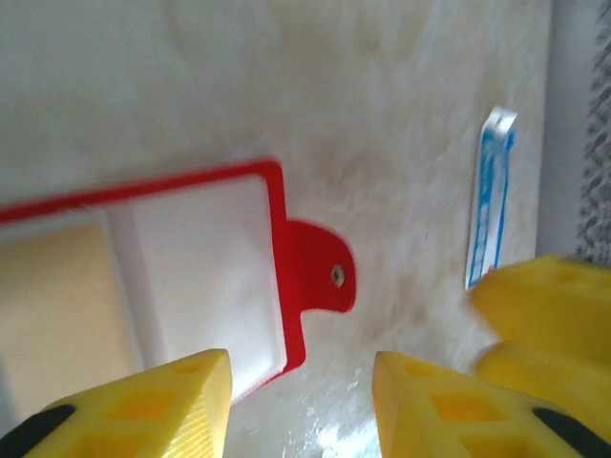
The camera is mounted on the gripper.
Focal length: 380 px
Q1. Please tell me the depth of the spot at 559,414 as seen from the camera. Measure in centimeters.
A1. 6.1

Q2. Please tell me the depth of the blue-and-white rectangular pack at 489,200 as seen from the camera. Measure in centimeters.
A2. 38.1

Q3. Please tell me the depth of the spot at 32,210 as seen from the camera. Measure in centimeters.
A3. 11.8

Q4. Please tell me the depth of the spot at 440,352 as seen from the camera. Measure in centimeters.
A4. 35.8

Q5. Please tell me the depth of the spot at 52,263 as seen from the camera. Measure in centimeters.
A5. 11.4

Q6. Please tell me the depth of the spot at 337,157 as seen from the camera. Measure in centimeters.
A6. 22.0

